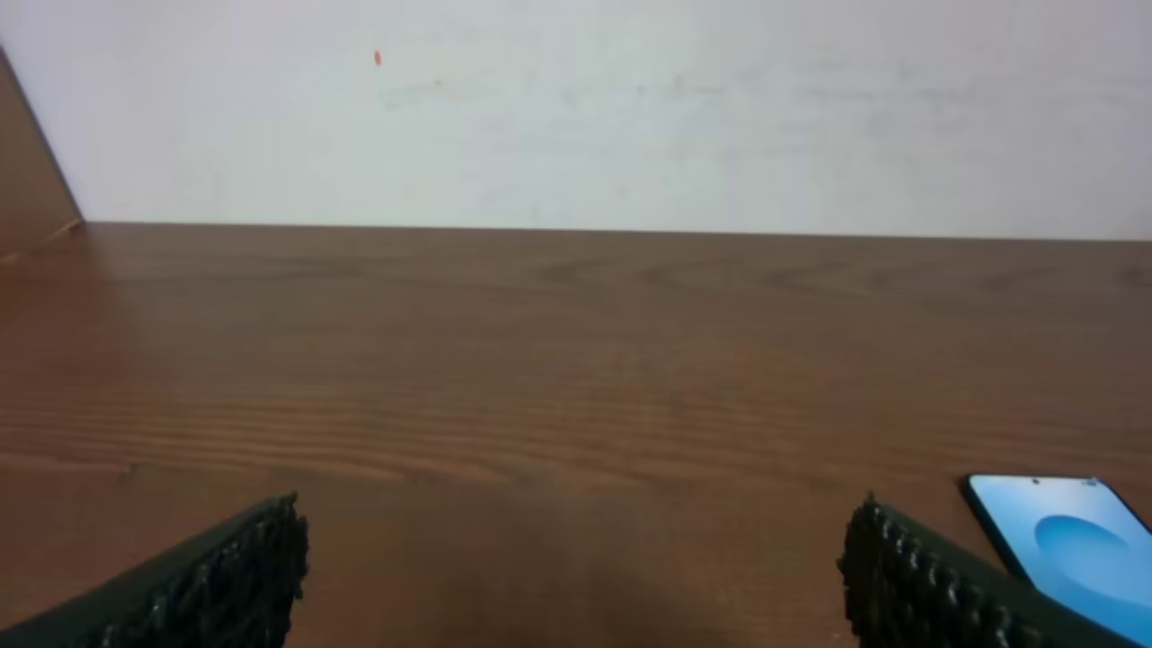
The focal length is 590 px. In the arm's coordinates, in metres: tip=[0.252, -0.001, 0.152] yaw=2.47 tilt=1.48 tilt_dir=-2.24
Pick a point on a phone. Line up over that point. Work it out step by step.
Phone: at (1070, 537)
Going straight down, the gripper lands: below the image
Error right in the image: about 0.244 m
Error up in the image: about 0.126 m
Image right, in the arm's axes = (cos(yaw), sin(yaw)) = (cos(2.47), sin(2.47)) = (-0.783, 0.622)
Image up, in the arm's axes = (-sin(yaw), cos(yaw)) = (-0.622, -0.783)
Move = error right * image right + error up * image up = 0.244 * (-0.783, 0.622) + 0.126 * (-0.622, -0.783) = (-0.269, 0.053) m
Target = tip + move = (0.252, -0.001) + (-0.269, 0.053) = (-0.017, 0.052) m
Length of the move = sqrt((-0.269)^2 + 0.053^2) = 0.274 m
Lined up to begin with (within 0.02 m)? 0.274 >= 0.02, so no
